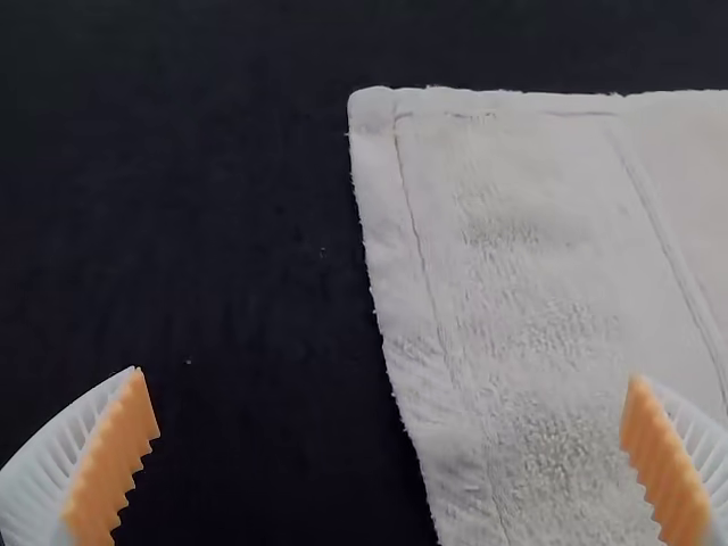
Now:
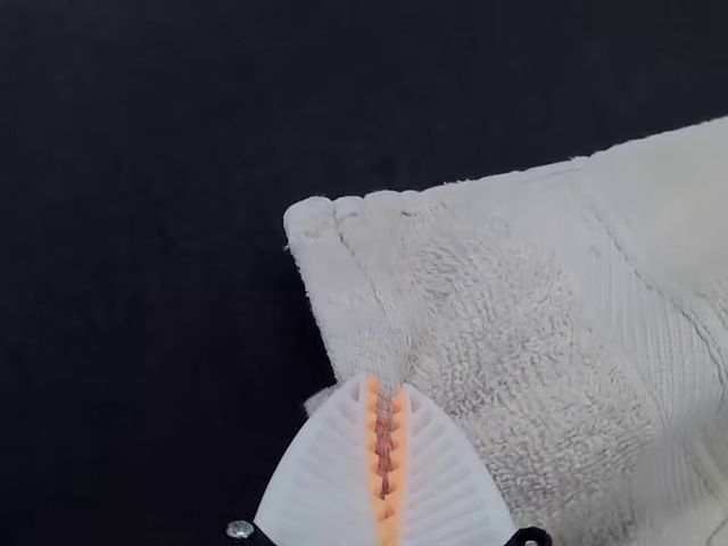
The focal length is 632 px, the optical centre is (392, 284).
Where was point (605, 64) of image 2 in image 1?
out of view
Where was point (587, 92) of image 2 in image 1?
out of view
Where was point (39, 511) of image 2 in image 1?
out of view
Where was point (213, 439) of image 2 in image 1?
out of view
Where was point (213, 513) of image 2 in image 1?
out of view
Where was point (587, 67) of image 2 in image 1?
out of view
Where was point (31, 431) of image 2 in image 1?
out of view
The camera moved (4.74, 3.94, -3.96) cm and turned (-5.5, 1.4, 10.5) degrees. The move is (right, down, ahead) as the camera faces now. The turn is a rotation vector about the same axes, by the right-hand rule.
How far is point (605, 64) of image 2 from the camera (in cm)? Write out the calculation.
In image 1: out of view, so can't triangulate
Estimated depth ≈ 21.1 cm
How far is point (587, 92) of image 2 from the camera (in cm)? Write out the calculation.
In image 1: out of view, so can't triangulate
Estimated depth ≈ 20.4 cm
